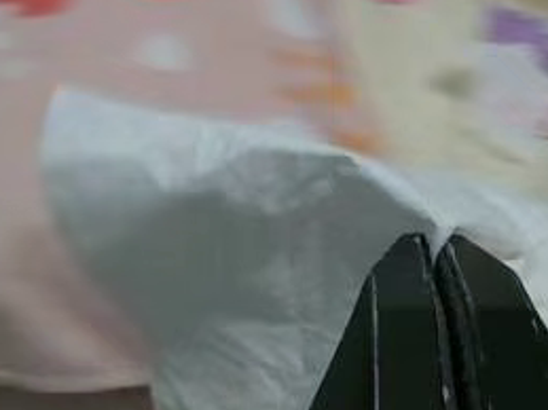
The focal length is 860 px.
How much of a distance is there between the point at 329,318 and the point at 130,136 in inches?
1.75

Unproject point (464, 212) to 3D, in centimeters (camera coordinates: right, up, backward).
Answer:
(2.6, -0.1, -11.4)

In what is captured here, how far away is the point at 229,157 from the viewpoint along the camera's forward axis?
0.427 feet

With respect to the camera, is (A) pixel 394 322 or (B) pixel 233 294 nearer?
(A) pixel 394 322

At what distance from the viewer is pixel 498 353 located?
82 mm

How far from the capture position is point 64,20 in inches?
18.78

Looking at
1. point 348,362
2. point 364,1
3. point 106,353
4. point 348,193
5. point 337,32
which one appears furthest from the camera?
point 364,1

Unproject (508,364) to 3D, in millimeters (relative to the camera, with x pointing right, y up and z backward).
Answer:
(22, -15, -80)

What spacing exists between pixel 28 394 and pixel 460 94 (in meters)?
0.352

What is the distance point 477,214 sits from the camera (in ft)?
0.376

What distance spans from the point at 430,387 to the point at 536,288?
4.6 centimetres

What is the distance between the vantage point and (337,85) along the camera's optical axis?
1.636 feet

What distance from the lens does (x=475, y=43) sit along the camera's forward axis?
673mm

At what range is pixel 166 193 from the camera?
0.137 metres

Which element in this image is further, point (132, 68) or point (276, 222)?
point (132, 68)

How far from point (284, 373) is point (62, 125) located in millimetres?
57

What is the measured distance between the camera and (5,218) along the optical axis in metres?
0.415

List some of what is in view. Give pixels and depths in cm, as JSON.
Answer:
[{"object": "crumpled white tissue", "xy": [235, 246], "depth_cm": 13.5}]
